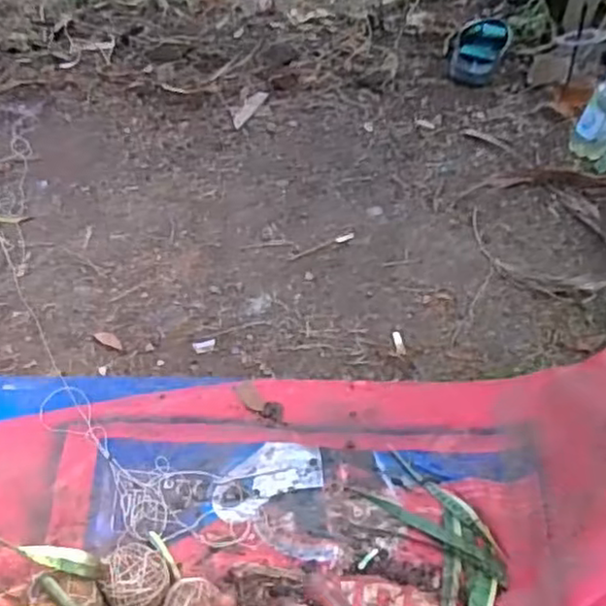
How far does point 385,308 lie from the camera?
105.9 centimetres

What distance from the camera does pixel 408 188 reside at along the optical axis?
1308mm

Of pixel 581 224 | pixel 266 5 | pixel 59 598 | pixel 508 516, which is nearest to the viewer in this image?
pixel 59 598

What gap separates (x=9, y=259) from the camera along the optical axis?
1086mm

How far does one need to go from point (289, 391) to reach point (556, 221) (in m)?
0.612

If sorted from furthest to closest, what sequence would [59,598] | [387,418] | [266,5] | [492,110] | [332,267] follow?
[266,5], [492,110], [332,267], [387,418], [59,598]

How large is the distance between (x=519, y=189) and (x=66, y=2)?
51.70 inches

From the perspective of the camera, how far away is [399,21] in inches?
70.46

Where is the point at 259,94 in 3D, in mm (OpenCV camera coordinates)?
(-106, -446, 1520)

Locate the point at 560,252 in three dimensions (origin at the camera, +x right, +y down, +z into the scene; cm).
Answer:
(40.6, -7.5, 118.1)

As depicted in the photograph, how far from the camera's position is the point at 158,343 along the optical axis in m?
0.968

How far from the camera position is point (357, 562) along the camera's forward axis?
2.397 feet

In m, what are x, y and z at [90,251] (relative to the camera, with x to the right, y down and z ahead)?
(-0.361, -0.084, 1.114)

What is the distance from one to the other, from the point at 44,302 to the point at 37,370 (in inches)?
5.43

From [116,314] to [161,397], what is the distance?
0.190m

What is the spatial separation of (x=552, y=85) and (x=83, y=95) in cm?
101.0

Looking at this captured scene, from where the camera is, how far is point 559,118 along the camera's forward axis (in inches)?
58.42

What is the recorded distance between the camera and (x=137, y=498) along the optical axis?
0.762m

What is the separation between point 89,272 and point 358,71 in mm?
842

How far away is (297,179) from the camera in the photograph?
1.314 meters

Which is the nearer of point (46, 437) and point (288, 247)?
point (46, 437)

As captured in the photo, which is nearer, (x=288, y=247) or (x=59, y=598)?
(x=59, y=598)

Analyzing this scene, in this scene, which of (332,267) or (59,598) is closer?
(59,598)
